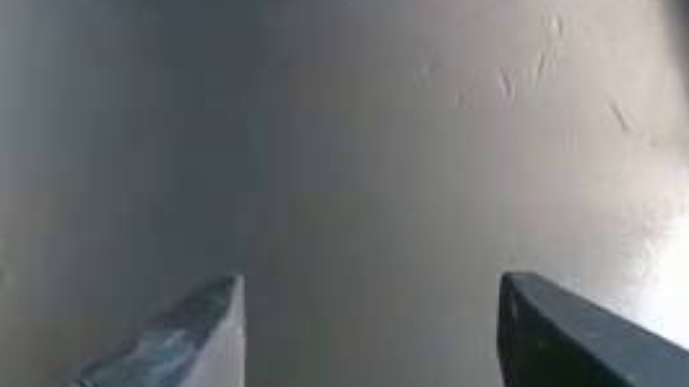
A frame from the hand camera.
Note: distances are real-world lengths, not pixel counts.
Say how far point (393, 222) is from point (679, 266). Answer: Somewhere around 93 millimeters.
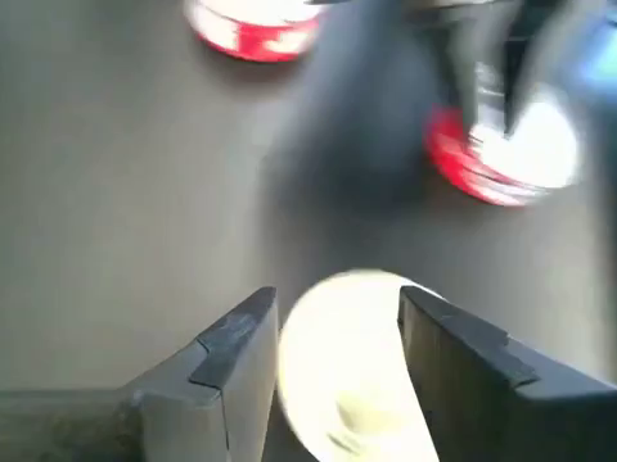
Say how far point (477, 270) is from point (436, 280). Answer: Somewhere around 28 millimeters.
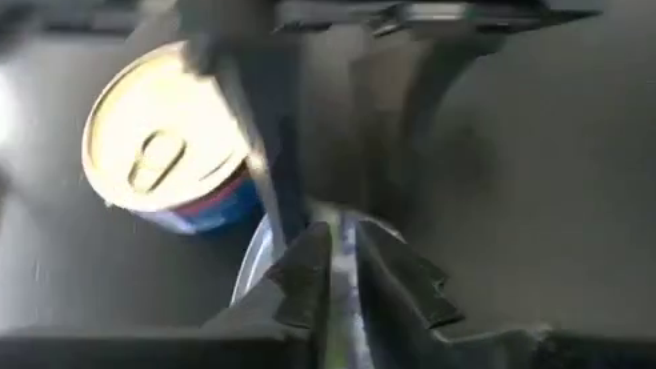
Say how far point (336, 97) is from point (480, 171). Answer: Somewhere around 83 millimeters.
